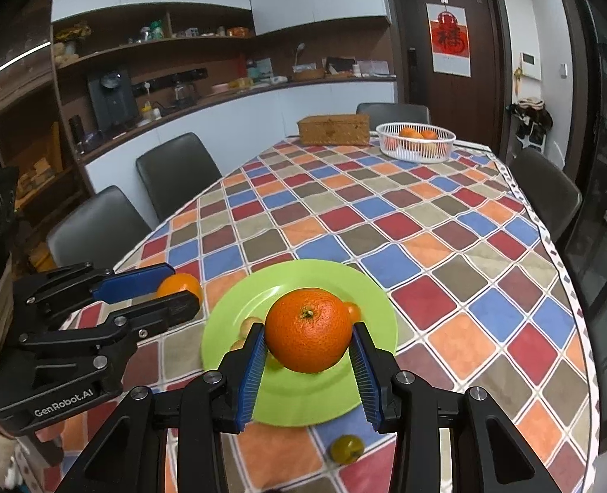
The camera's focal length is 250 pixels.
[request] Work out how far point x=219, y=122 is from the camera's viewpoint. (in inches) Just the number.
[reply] 50.6
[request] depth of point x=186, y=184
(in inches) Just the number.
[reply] 41.1
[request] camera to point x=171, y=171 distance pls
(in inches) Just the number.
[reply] 38.9
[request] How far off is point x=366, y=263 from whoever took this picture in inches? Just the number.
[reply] 14.1
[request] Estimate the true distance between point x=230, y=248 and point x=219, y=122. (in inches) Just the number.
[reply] 46.0
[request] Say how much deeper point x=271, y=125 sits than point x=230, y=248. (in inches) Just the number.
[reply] 51.8
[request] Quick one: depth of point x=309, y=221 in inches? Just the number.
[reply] 18.4
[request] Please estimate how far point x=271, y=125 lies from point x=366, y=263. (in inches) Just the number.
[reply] 67.4
